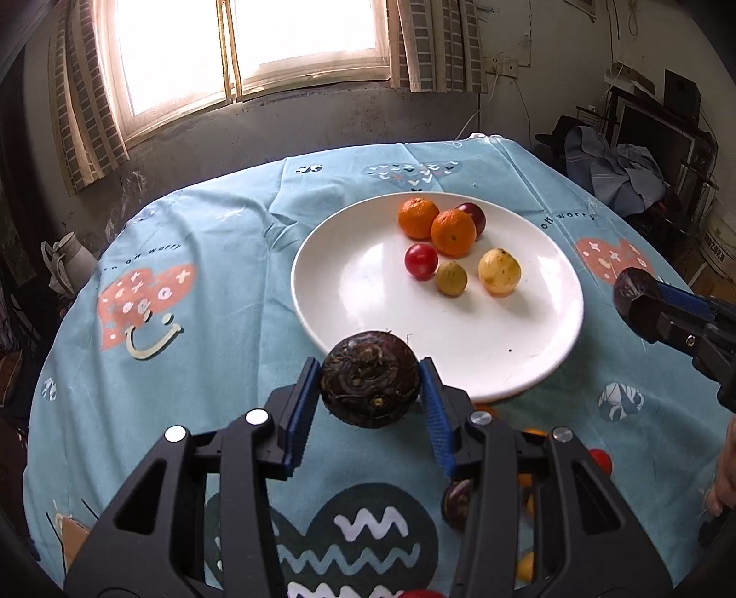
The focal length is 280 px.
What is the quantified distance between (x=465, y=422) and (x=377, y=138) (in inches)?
42.42

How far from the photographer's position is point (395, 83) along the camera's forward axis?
736mm

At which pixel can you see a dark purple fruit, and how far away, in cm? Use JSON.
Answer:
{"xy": [457, 502], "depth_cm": 11.3}

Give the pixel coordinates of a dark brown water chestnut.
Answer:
(370, 377)

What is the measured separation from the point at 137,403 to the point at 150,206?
522mm

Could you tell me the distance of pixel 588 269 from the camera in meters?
0.242

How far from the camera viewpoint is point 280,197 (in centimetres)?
38.0

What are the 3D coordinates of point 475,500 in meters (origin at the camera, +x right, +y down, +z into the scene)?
(0.026, 0.050, 0.050)

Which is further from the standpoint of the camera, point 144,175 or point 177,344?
point 144,175

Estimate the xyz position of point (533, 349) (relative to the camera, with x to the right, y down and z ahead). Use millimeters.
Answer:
(126, 44, 186)

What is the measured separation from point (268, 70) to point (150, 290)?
88.6 cm

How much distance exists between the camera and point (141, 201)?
750 millimetres

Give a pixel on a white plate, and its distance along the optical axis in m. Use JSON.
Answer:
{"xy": [368, 295], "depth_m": 0.244}

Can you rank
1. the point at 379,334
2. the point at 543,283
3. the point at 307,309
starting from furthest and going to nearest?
the point at 543,283, the point at 307,309, the point at 379,334

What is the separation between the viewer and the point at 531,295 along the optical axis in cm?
23.0

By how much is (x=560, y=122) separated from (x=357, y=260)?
1175 millimetres

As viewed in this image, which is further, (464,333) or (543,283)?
(543,283)

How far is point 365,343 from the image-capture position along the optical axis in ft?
0.374

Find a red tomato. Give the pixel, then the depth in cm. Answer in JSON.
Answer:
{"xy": [421, 261], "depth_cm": 24.1}

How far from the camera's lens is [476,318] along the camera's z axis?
0.219 m

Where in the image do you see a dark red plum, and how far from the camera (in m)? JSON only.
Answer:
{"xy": [474, 216], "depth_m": 0.275}

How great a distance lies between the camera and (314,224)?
318mm
